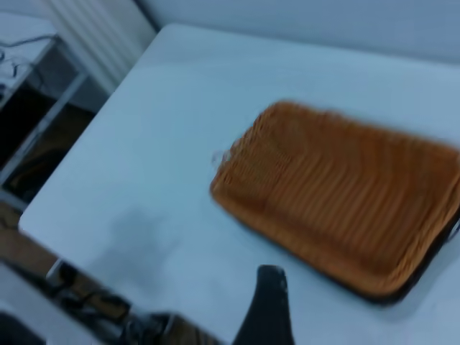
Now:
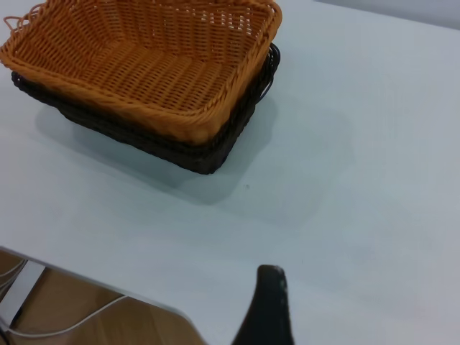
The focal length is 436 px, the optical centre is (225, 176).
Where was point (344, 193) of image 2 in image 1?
out of view
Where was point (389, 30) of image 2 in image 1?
out of view
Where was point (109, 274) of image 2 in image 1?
out of view
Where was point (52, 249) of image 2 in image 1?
out of view
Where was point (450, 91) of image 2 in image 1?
out of view
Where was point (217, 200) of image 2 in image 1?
[399, 324]
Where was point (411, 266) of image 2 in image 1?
out of view
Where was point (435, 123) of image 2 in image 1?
out of view
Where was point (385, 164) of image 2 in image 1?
out of view
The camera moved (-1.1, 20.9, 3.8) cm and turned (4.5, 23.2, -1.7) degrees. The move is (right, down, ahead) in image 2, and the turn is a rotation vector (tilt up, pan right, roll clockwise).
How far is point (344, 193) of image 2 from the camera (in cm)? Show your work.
In image 1: out of view, so can't triangulate
Depth by eye ≈ 55.4 cm
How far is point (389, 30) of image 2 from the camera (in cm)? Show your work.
In image 1: out of view, so can't triangulate
Depth by eye ≈ 73.5 cm
